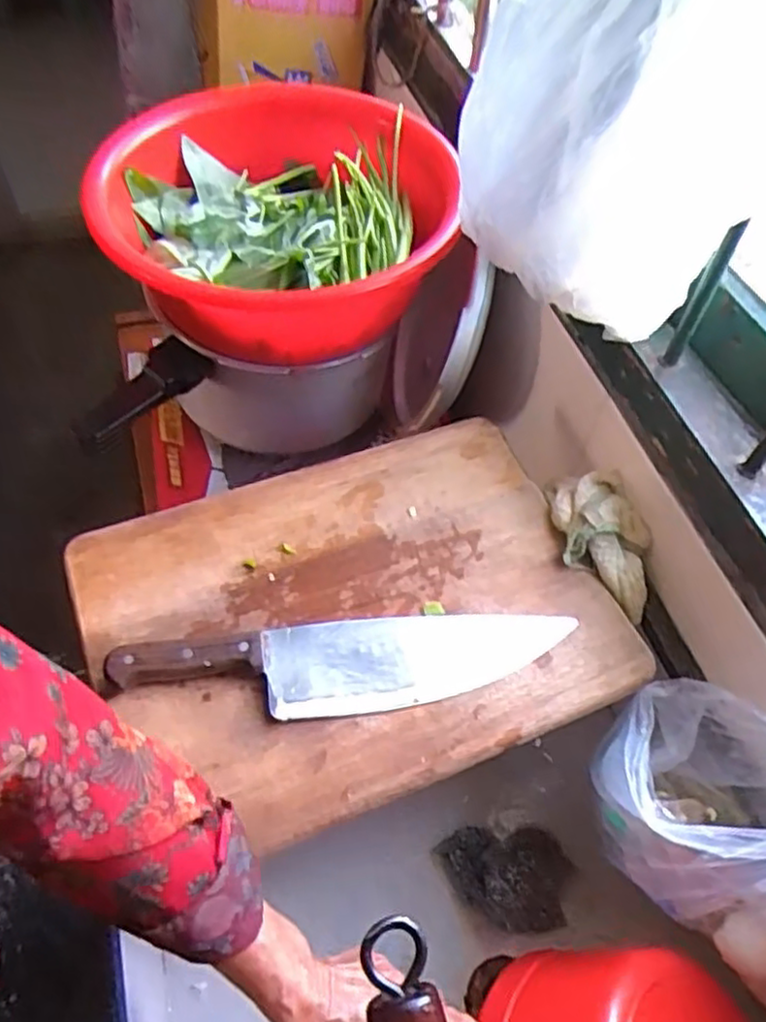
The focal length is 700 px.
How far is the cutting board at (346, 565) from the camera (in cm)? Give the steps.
Opposite edges: (96, 688), (544, 498)
Physical size ~ 38.6 cm
Size in pixels = sqrt((544 - 96)**2 + (688 - 498)**2) = 487 px
Depth = focal length * physical size / size in pixels = 700 * 38.6 / 487 = 55.5 cm
